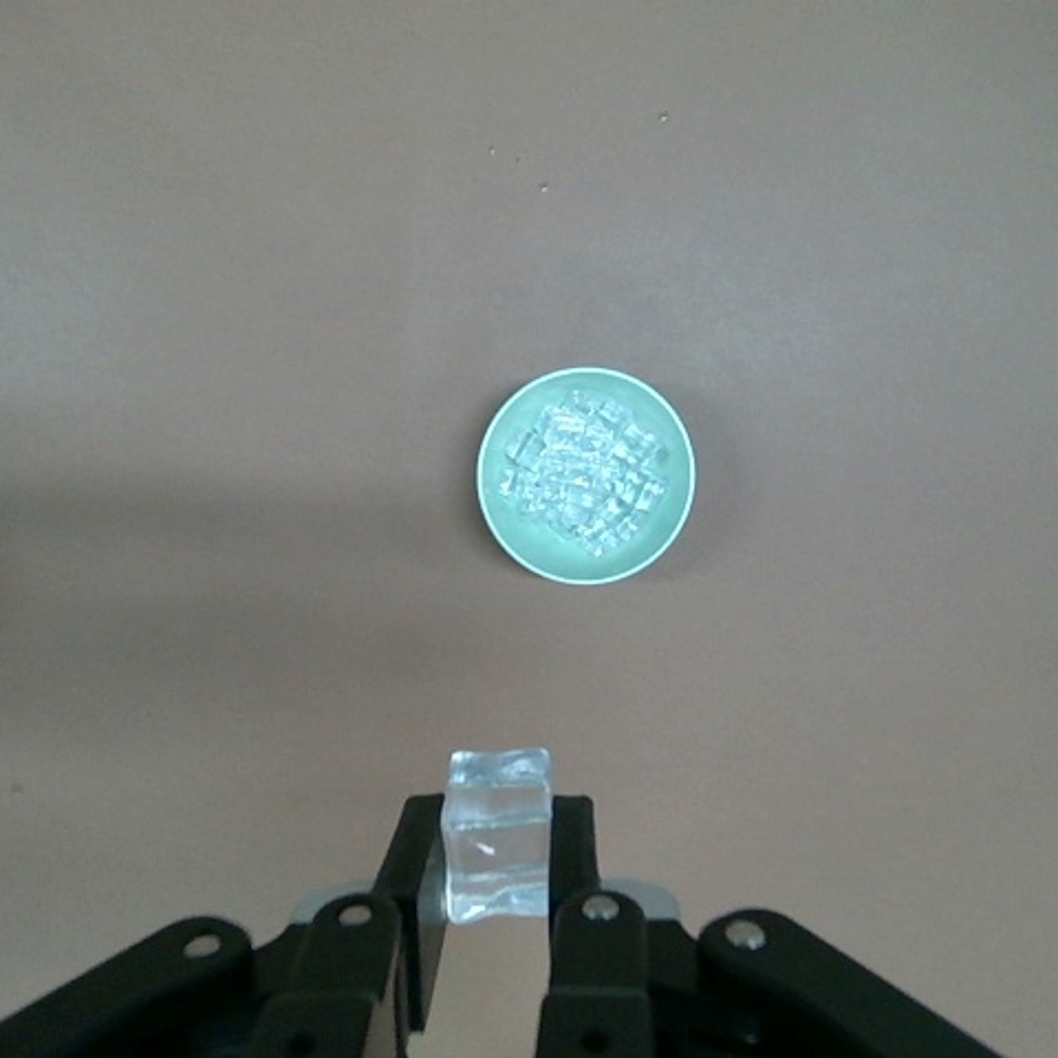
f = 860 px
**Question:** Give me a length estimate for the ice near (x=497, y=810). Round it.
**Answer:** 3 centimetres

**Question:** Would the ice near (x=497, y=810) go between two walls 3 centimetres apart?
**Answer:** Yes

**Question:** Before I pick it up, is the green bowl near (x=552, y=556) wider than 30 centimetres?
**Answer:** No

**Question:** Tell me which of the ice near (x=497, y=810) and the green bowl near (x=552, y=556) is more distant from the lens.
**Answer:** The green bowl

